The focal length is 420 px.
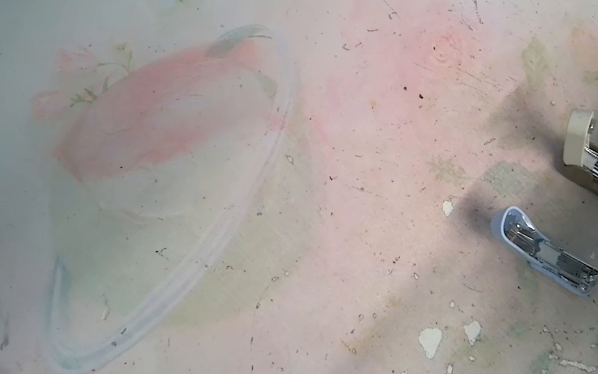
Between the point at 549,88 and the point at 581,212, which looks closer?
the point at 581,212

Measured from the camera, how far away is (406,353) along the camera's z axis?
0.315 metres

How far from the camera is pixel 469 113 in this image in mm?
355

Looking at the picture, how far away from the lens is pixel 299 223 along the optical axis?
0.342 meters

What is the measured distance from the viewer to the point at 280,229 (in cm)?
34.2

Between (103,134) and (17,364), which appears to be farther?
(103,134)

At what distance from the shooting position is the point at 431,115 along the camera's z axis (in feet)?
1.168

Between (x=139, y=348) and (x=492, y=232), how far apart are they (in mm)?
276

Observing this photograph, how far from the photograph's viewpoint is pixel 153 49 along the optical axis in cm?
38.0

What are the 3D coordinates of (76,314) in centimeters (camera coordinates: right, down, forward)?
(-14.4, 8.1, 33.7)

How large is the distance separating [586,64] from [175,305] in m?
0.415

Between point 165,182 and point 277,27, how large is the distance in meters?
0.152

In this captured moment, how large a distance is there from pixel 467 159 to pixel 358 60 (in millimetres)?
128

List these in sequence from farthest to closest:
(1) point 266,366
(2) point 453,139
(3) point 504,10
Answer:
(3) point 504,10 → (2) point 453,139 → (1) point 266,366

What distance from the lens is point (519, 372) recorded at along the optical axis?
306 mm

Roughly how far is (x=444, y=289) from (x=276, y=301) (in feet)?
0.428

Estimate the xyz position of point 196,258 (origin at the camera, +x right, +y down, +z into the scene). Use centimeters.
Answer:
(-7.0, 4.9, 34.1)

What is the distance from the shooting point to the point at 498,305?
31.8 cm

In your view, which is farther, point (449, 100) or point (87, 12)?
point (87, 12)

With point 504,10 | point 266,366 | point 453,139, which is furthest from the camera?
point 504,10

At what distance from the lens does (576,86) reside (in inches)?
14.02

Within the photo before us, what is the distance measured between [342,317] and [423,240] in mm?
85

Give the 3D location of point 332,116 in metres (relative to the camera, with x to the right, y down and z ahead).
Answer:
(0.031, -0.055, 0.360)
